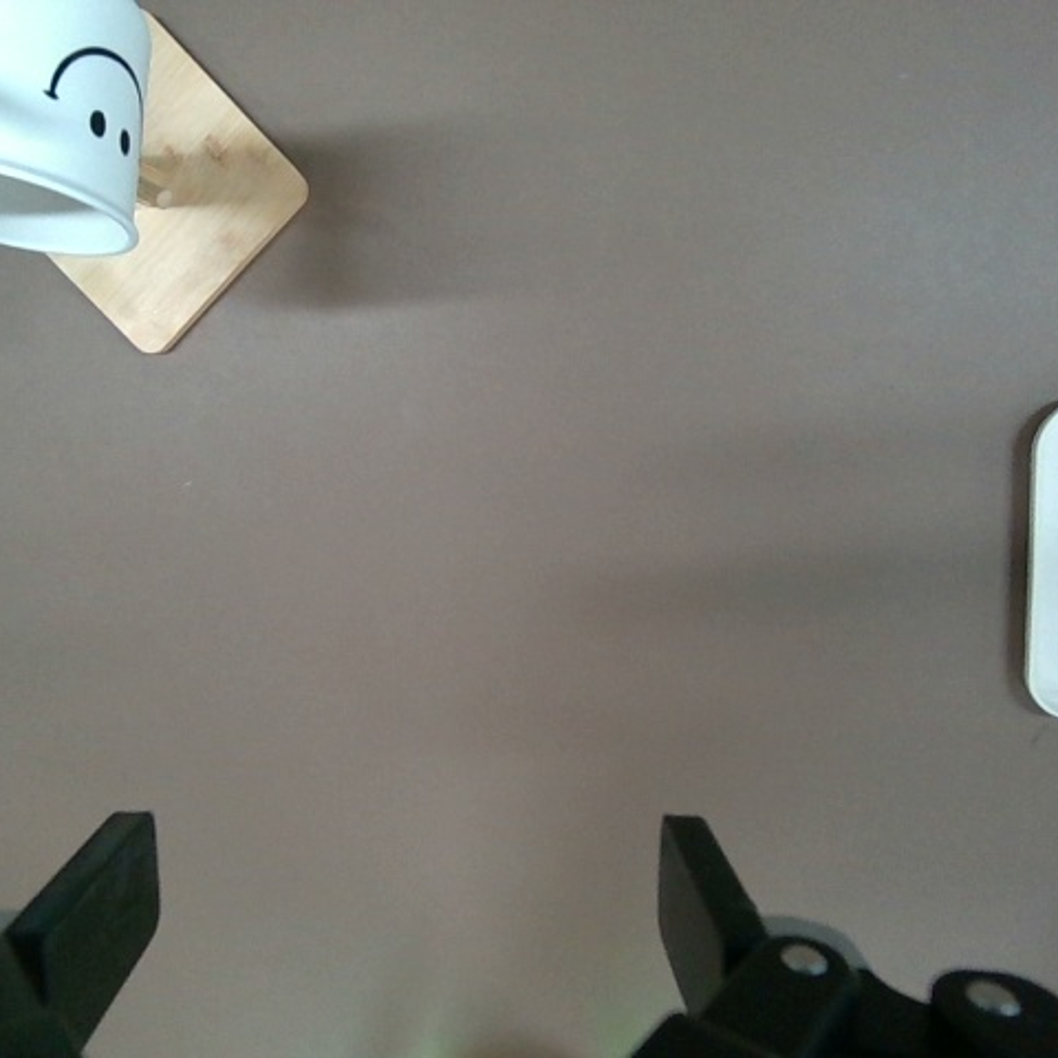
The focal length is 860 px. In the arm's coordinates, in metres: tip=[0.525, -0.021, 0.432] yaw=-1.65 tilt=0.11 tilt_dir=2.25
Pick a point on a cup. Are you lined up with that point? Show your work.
Cup: pixel (23, 159)
Going straight down, the gripper lands at: (497, 526)
Error right in the picture ≈ -0.150 m
Error up in the picture ≈ 0.172 m
Picture right, in the arm's axes = (cos(yaw), sin(yaw)) = (cos(-1.65), sin(-1.65)) = (-0.079, -0.997)
Picture up, in the arm's axes = (-sin(yaw), cos(yaw)) = (0.997, -0.079)
Move = error right · picture right + error up · picture up = -0.150 · (-0.079, -0.997) + 0.172 · (0.997, -0.079) = (0.183, 0.136) m
Target = tip + move = (0.525, -0.021) + (0.183, 0.136) = (0.708, 0.115) m
Distance to move = √(0.183² + 0.136²) = 0.228 m
Lined up (within 0.02 m)? 0.228 ≥ 0.02, so no
